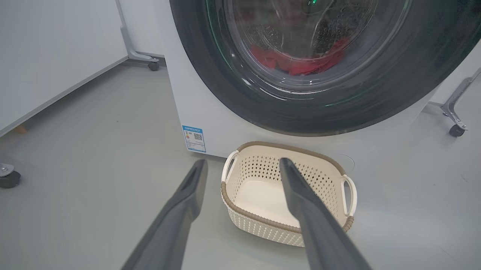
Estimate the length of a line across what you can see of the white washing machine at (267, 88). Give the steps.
Physical size: about 55.5 cm
Edge pixels: (172, 88), (434, 88)
Size in the image = 434 - 172 = 262 px
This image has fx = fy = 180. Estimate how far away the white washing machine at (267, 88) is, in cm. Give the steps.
Distance = focal length * physical size / size in the image = 180 * 55.5 / 262 = 38.1 cm
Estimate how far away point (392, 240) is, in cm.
45.8
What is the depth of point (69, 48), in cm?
72.6
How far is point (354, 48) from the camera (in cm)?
35.1
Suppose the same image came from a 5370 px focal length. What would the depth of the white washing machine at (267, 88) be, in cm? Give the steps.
Distance = focal length * physical size / size in the image = 5370 * 55.5 / 262 = 1137.5 cm
